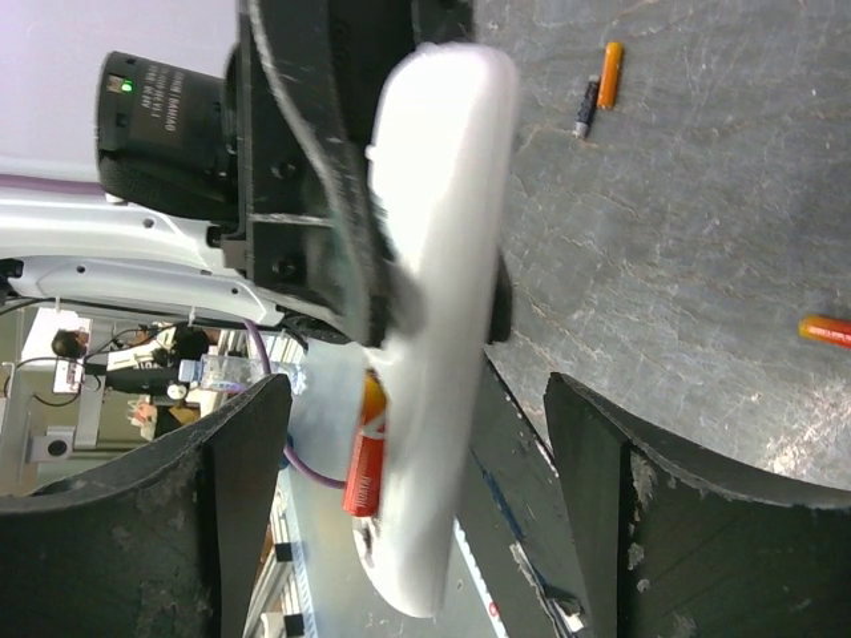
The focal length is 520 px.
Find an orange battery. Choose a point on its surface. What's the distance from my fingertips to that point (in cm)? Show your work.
Where the fingertips would meet: pixel (415, 383), depth ≈ 14.9 cm
Orange battery: pixel (609, 76), depth ≈ 35.1 cm
Forward = object depth - fingertip depth = 35.1 - 14.9 = 20.2 cm
Right of the fingertips ≈ 12.9 cm
Down from the fingertips ≈ -18.4 cm
Distance = √(forward² + right² + down²) = √(20.2² + 12.9² + (-18.4)²) = 30.2 cm
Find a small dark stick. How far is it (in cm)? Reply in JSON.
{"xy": [589, 103], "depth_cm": 36.5}
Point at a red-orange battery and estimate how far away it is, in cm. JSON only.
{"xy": [362, 497], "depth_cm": 14.1}
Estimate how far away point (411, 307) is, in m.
0.11
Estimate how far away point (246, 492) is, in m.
0.11
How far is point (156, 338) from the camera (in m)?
1.31
